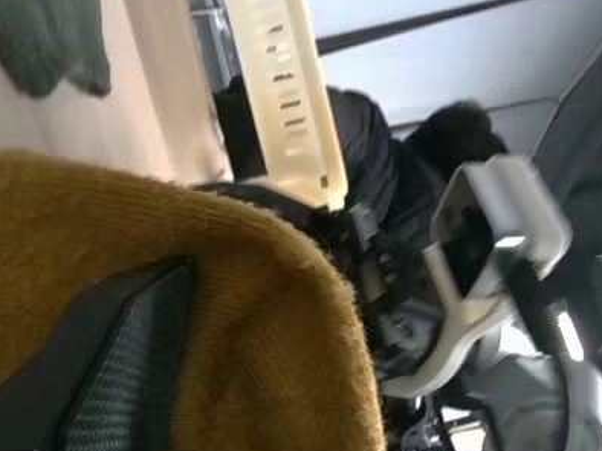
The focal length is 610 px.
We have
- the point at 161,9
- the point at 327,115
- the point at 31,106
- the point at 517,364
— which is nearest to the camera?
the point at 31,106

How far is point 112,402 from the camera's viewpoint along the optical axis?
71mm

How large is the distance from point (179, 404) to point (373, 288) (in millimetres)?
133

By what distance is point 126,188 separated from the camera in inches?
3.99

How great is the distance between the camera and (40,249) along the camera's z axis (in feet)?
0.334

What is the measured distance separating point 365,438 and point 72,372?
48 mm

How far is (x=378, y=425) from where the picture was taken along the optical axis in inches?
3.83

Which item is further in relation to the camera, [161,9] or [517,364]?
[161,9]

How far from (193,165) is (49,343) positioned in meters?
0.385

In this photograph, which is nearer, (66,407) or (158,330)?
(66,407)

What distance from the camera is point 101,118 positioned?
0.846 feet

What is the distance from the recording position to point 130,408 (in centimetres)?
7.7

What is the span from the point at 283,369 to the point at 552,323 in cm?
12.3

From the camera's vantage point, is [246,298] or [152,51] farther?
[152,51]

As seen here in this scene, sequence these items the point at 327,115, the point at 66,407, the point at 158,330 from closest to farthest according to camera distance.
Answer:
the point at 66,407 → the point at 158,330 → the point at 327,115

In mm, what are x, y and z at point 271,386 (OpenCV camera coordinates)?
(-5, 27, 101)

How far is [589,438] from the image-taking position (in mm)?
260

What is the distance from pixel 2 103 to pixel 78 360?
0.130m

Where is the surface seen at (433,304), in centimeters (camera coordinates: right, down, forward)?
(4.9, 3.0, 22.2)

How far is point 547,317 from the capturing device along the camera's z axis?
7.50 inches

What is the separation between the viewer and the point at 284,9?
1.212ft

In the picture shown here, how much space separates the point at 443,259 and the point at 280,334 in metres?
0.142

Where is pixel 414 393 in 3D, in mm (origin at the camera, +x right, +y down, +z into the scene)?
(46, 68, 241)
